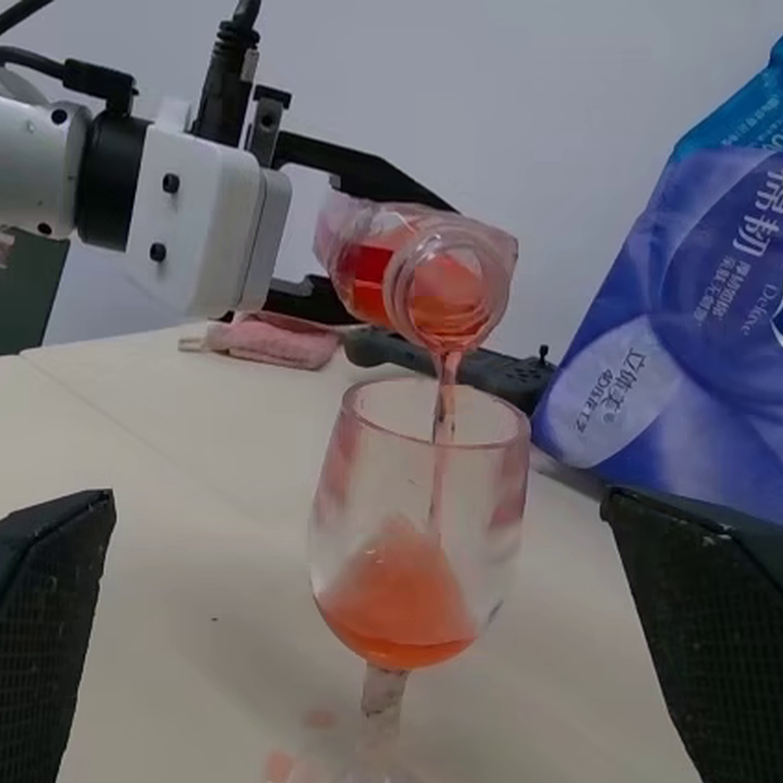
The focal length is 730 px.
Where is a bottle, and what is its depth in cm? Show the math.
Pixel: (421, 273)
Edges: (396, 333), (424, 208)
Span in the image = sqrt((424 - 396)**2 + (333 - 208)**2) = 128 px
Physical span ~ 4.2 cm
Distance = focal length * physical span / span in the image = 730 * 4.2 / 128 = 24.0 cm
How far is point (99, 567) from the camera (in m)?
0.099
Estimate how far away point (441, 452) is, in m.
0.210
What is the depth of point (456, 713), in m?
0.340
